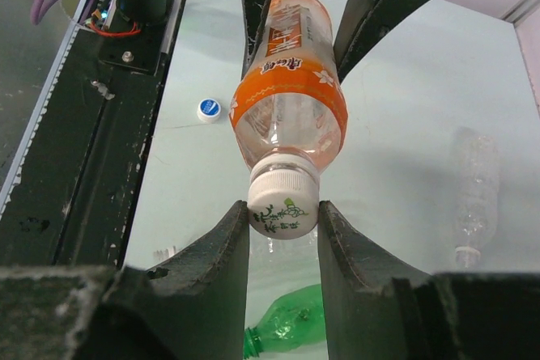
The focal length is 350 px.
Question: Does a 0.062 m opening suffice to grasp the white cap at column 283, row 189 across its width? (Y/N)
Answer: Y.

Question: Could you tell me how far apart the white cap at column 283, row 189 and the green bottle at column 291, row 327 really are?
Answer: I'd say 28.5 cm.

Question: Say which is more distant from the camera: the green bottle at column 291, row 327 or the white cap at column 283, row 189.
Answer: I think the green bottle.

